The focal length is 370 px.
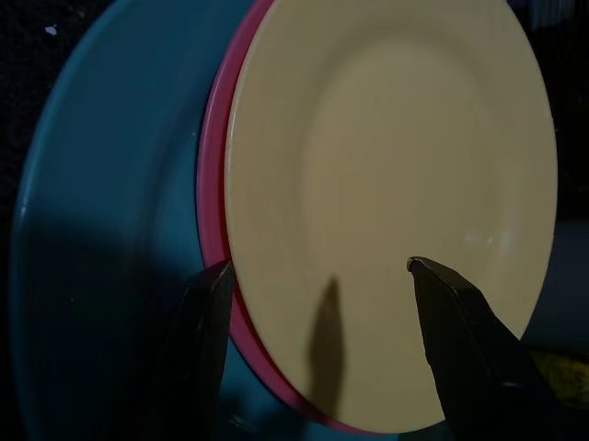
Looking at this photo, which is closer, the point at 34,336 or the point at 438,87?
the point at 34,336

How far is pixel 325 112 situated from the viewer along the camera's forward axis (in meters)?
0.139

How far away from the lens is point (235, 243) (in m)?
0.105

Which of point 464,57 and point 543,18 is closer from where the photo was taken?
point 464,57

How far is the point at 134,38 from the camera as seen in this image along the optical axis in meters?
0.096

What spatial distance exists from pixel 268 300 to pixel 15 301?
0.063 meters

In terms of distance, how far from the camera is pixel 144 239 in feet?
0.339

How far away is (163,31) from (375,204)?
0.100 meters

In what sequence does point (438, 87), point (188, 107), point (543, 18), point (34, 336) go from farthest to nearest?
point (543, 18), point (438, 87), point (188, 107), point (34, 336)

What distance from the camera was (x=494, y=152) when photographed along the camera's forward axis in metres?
0.202

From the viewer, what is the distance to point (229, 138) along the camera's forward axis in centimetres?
10.4

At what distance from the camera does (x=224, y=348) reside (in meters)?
0.094

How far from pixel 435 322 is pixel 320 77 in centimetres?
9.0

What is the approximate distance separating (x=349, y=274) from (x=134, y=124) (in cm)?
9.2

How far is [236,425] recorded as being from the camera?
12.4cm

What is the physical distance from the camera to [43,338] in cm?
8.1

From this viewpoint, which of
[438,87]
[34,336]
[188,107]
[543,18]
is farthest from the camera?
[543,18]

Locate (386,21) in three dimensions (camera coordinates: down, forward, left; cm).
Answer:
(-7.6, 14.5, -3.5)

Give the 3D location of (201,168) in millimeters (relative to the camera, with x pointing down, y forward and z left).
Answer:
(-13, 107, 27)

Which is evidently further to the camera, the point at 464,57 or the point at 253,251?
the point at 464,57

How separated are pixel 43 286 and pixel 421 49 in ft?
0.541

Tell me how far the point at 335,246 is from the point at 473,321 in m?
0.071

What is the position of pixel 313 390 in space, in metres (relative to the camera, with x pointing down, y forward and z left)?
(0.059, 0.124, -0.006)
